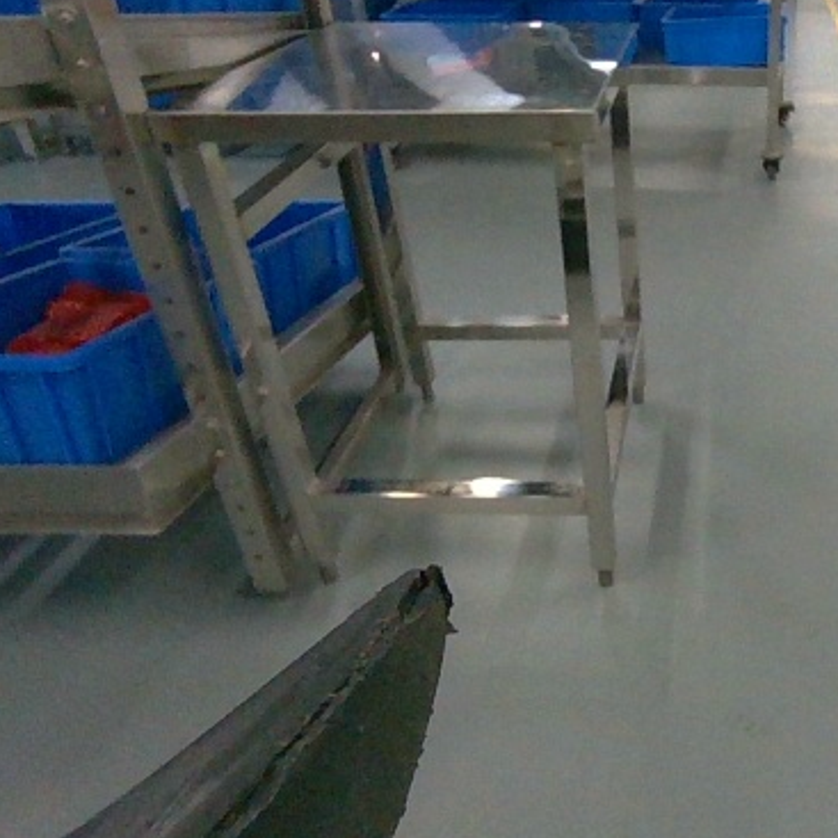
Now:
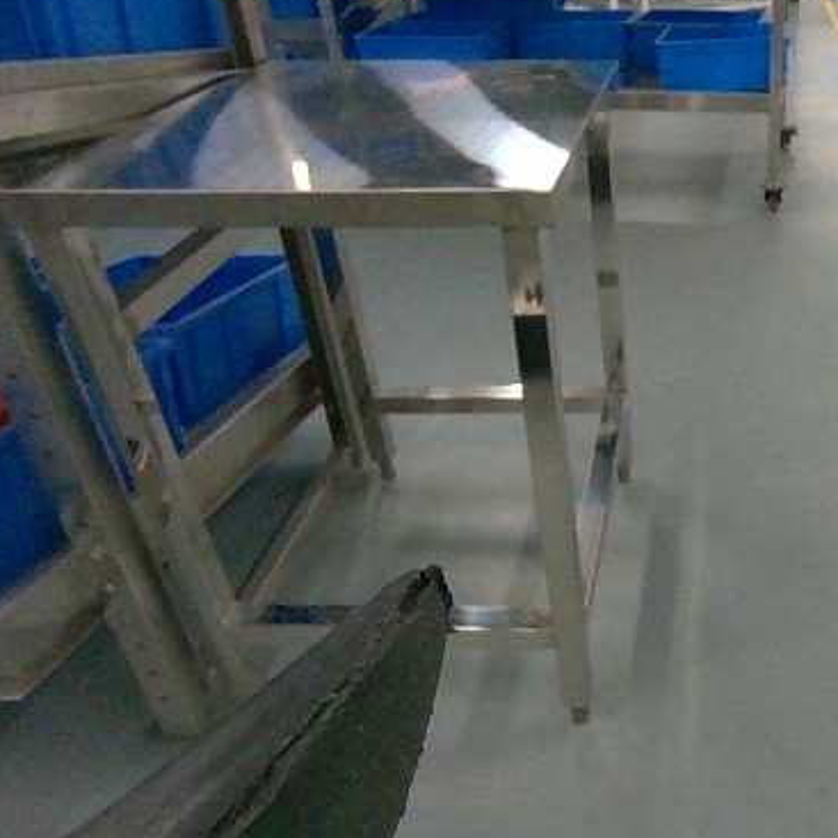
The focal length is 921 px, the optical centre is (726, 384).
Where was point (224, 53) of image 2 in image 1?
[299, 16]
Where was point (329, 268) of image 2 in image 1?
[382, 205]
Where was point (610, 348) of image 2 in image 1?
[628, 285]
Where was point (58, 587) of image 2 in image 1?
[180, 449]
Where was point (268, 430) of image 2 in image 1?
[322, 354]
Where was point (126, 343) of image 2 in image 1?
[239, 246]
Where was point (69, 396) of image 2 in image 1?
[195, 286]
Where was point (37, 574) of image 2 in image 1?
[165, 437]
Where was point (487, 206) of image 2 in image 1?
[539, 123]
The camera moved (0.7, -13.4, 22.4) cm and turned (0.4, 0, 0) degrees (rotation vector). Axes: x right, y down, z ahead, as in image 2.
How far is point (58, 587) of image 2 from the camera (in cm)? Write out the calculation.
In image 1: (180, 449)
Lens distortion: small
With the camera's turn undone = (180, 449) rotated by (-0.4, 0, 0) degrees = (180, 455)
Disparity in y = 455 − 587 = -132 px
Pixels from centre = 455 − 384 = 71 px
Depth = (focal length × move down − pixels from centre × move ahead) ÷ disparity = (921 × (-13.4) − 71 × 22.4) ÷ (-132) = (-12341.4 − 1590.4) ÷ (-132) = -13931.8 ÷ (-132) = 105.5 cm
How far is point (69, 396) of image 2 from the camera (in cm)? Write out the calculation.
In image 1: (195, 286)
Lens distortion: small
With the camera's turn undone = (195, 286) rotated by (-0.4, 0, 0) degrees = (195, 292)
Disparity in x = 195 − 69 = 126 px
Pixels from centre = 195 − 726 = -531 px
Depth = (focal length × move right − pixels from centre × move ahead) ÷ disparity = (921 × 0.7 − (-531) × 22.4) ÷ 126 = (644.7 − (-11894.4)) ÷ 126 = 12539.1 ÷ 126 = 99.5 cm
